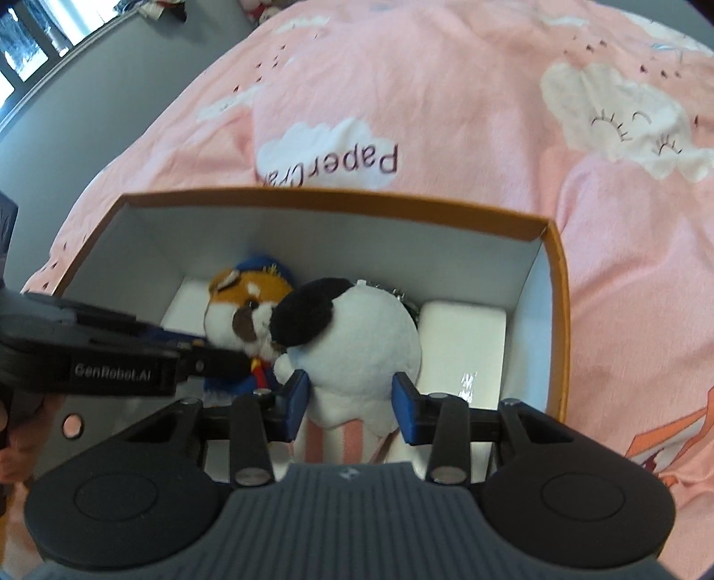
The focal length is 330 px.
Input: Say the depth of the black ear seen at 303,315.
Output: The camera is 13.9 centimetres from the black ear seen at 303,315.
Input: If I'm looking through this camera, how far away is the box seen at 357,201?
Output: It's roughly 16.3 centimetres from the lens.
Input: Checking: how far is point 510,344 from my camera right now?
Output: The depth is 18.6 centimetres.
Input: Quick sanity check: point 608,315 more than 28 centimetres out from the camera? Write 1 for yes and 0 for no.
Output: 0
